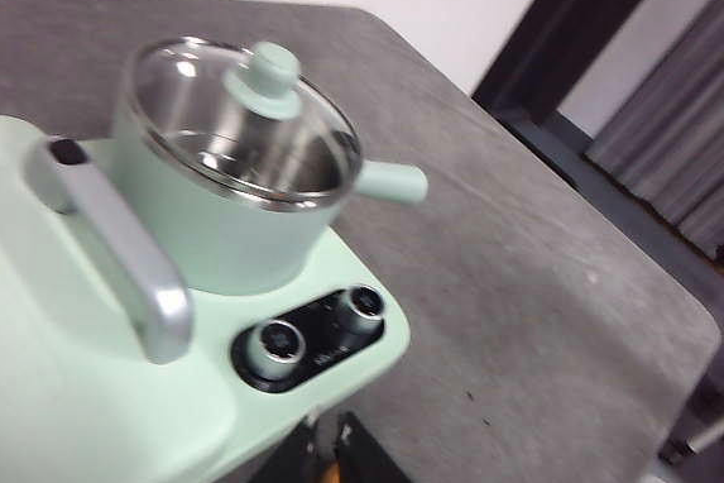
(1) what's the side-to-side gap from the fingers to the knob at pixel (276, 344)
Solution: 34 mm left
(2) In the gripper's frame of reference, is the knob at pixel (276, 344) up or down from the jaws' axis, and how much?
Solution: 80 mm down
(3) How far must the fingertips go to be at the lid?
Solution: 280 mm
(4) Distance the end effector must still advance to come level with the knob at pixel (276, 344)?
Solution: 213 mm
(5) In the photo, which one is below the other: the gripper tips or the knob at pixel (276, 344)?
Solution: the gripper tips
